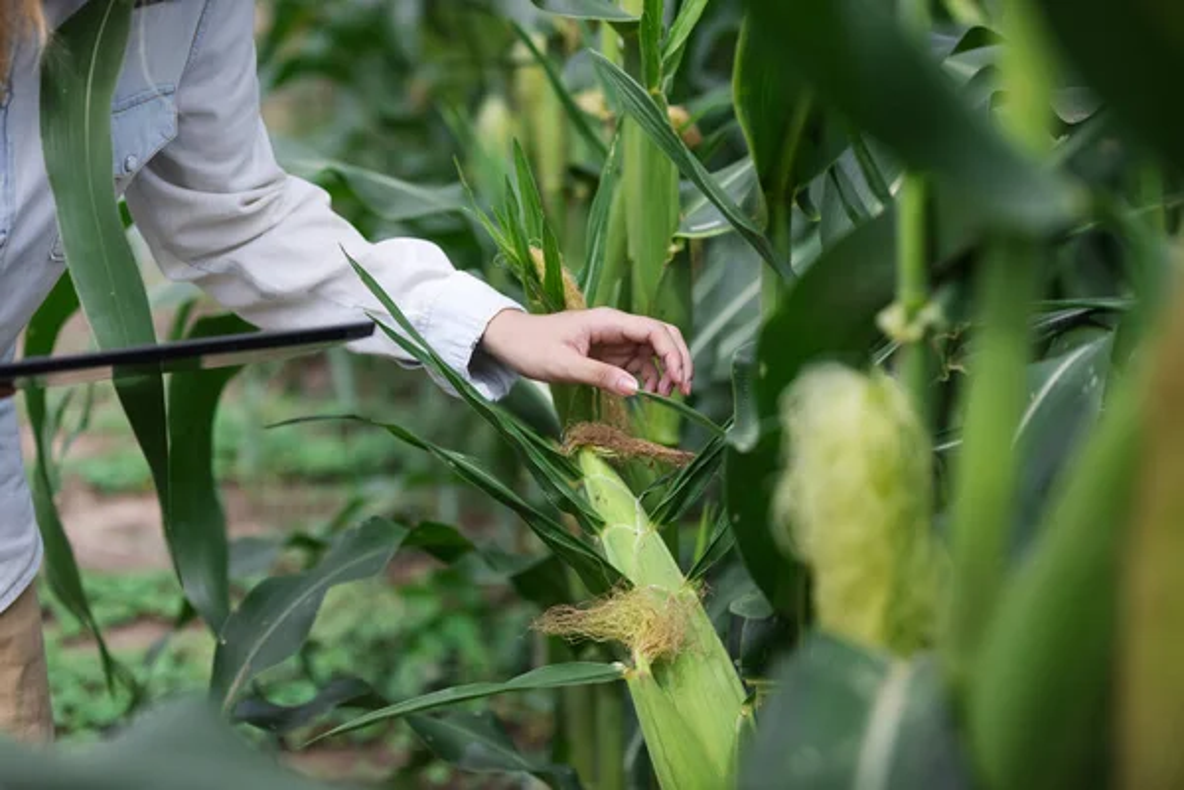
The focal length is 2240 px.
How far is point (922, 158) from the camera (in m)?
0.995
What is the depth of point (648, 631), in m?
1.465
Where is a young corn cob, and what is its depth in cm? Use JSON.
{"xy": [861, 506], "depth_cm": 106.2}
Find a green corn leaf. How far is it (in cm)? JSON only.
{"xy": [44, 480], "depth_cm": 201.0}
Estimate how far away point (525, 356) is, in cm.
159.0
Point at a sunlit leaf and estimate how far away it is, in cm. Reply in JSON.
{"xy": [480, 692], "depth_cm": 148.8}
